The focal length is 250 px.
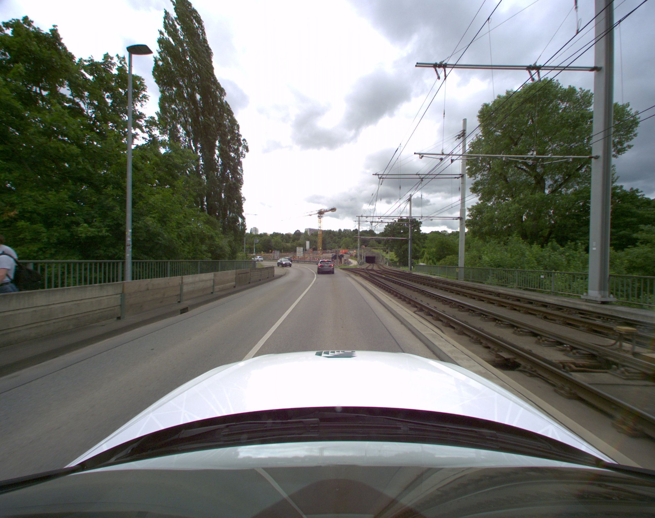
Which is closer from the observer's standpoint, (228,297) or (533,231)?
(228,297)

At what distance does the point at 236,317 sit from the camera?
6.55 metres

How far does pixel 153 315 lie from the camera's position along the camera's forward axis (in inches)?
236

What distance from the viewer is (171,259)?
1163 centimetres

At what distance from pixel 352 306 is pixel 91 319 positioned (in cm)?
622

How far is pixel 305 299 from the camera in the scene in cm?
953

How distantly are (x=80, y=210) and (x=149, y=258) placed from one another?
272 centimetres

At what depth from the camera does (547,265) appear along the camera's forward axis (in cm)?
1888

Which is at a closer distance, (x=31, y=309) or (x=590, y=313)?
(x=31, y=309)

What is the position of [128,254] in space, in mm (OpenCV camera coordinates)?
(-7667, -112, 9214)

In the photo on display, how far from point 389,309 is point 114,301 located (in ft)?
21.9

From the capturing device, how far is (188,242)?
1491 cm

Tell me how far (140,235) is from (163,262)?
2.43m

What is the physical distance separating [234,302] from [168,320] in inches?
108

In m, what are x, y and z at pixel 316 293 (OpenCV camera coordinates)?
(-0.70, 1.59, 11.08)

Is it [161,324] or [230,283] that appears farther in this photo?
[230,283]

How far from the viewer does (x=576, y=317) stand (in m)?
6.96

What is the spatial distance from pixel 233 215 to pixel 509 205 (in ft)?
109

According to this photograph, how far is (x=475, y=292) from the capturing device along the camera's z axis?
10.6m

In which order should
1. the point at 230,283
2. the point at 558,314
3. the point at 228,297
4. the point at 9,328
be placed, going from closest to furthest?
1. the point at 9,328
2. the point at 558,314
3. the point at 228,297
4. the point at 230,283

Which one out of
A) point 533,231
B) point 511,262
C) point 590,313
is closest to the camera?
point 590,313

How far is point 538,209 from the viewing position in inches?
1184

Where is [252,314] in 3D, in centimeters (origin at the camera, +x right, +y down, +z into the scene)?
(-226, 159, 697)
